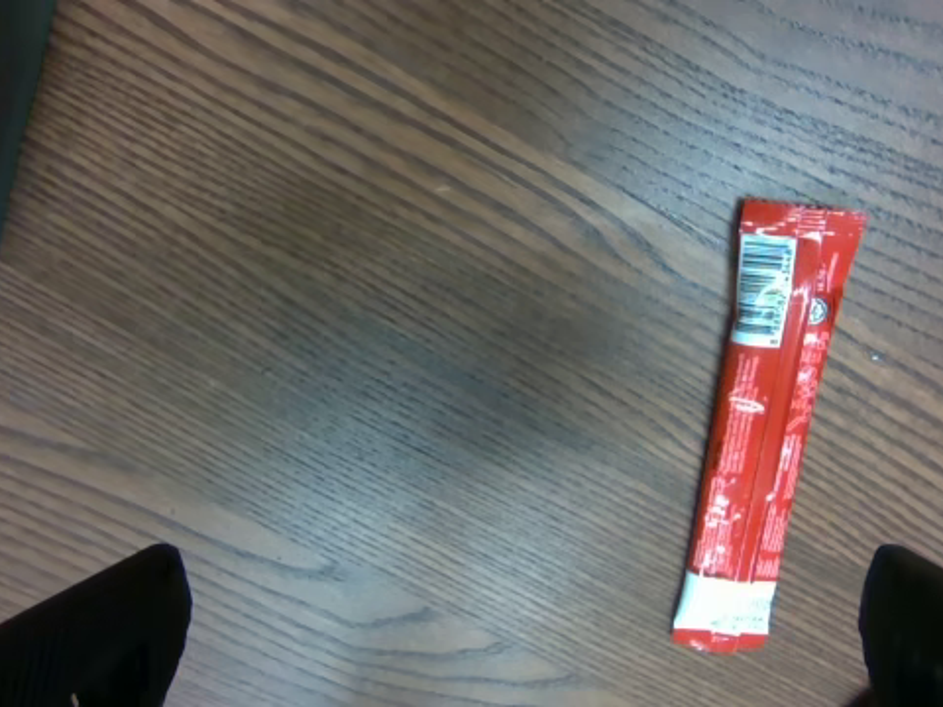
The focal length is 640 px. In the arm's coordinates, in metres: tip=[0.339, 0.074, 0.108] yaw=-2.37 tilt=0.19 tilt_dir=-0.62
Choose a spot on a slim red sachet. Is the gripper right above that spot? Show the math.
Slim red sachet: at (798, 238)
Spot straight below the gripper: (526, 362)
Error right in the picture ≈ 0.080 m
Error up in the picture ≈ 0.041 m
Picture right, in the arm's axes = (cos(yaw), sin(yaw)) = (cos(-2.37), sin(-2.37)) = (-0.717, -0.697)
Picture up, in the arm's axes = (-sin(yaw), cos(yaw)) = (0.697, -0.717)
Move = error right * picture right + error up * picture up = 0.080 * (-0.717, -0.697) + 0.041 * (0.697, -0.717) = (-0.029, -0.085) m
New position = tip + move = (0.339, 0.074) + (-0.029, -0.085) = (0.310, -0.011) m
Distance to move = sqrt((-0.029)^2 + (-0.085)^2) = 0.090 m
Lined up (within 0.02 m)? 0.090 >= 0.02, so no
